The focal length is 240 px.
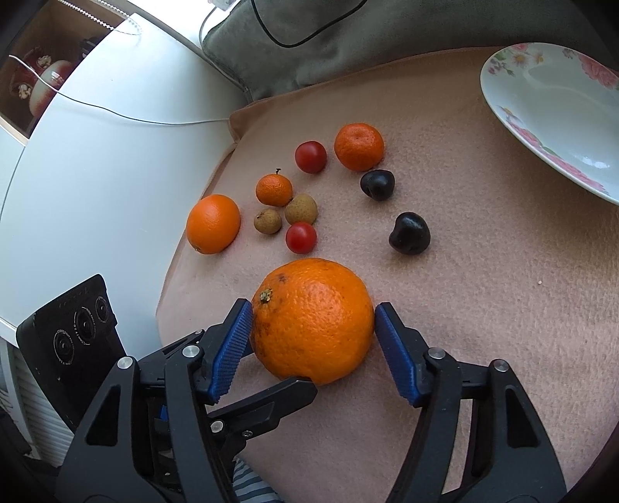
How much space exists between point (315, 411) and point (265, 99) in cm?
43.0

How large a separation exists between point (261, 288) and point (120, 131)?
14.80 inches

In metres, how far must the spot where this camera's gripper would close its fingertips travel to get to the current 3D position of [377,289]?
0.042

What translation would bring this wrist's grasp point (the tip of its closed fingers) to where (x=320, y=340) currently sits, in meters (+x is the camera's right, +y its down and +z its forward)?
(0.003, 0.005, -0.032)

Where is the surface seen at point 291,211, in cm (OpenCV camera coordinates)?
(-1.6, -2.7, 19.4)

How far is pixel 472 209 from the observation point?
4.69 inches

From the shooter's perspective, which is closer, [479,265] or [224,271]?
[479,265]

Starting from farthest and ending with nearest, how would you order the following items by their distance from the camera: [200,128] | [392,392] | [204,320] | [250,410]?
[200,128] → [204,320] → [392,392] → [250,410]

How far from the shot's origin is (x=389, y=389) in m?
0.106

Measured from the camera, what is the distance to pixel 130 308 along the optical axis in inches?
12.81

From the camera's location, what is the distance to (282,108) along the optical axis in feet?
1.143

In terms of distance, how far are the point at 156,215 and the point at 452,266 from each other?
0.417 metres

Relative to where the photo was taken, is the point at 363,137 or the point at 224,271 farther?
the point at 224,271

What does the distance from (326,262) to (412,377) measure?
73mm

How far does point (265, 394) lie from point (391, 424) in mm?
69

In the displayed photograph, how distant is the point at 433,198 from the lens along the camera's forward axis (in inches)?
5.51

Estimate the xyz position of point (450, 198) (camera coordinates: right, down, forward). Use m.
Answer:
(0.089, -0.029, 0.132)

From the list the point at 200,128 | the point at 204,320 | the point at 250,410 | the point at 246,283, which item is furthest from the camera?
the point at 200,128

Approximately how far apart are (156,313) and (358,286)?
0.410 meters

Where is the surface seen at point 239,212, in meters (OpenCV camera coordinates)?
(-0.087, -0.039, 0.280)

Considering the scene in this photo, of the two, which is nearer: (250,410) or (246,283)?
(250,410)

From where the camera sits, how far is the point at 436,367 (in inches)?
2.52

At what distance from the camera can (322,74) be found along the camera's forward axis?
271mm

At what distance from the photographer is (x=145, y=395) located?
55mm

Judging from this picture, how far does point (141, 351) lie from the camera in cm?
34.3

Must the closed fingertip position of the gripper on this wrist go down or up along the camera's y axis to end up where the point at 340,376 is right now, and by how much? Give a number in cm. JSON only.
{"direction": "down", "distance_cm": 2.8}

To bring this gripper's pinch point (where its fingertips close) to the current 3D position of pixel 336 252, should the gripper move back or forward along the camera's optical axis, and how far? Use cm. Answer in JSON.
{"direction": "forward", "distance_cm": 4.3}
